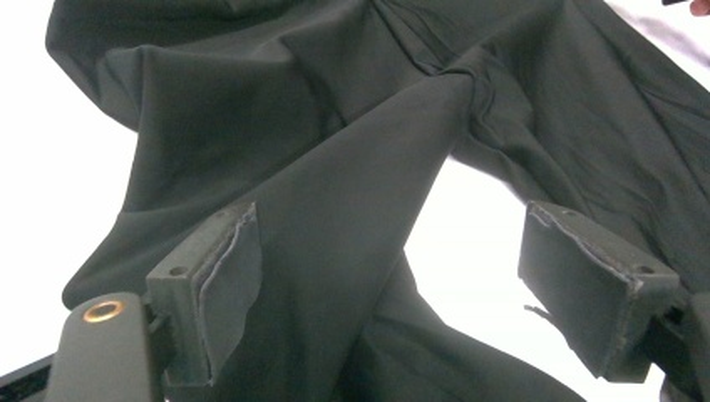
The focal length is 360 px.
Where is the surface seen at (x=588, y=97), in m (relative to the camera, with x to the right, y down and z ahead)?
(0.162, -0.072, 0.250)

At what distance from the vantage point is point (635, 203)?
21.4 centimetres

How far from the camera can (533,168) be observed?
0.688 feet

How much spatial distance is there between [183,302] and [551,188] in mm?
203

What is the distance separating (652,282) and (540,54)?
0.830ft

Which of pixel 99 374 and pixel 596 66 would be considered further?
pixel 596 66

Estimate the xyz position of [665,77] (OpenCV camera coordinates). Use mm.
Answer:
(231, -92, 268)

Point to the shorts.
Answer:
(335, 126)

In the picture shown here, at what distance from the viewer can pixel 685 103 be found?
26.0 centimetres

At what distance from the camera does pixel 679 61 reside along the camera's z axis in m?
0.307

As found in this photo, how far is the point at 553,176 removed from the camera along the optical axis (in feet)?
0.680

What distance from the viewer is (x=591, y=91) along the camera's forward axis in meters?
0.253

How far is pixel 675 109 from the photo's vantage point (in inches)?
10.17

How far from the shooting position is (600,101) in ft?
0.817

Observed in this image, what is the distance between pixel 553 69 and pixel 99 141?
286 millimetres
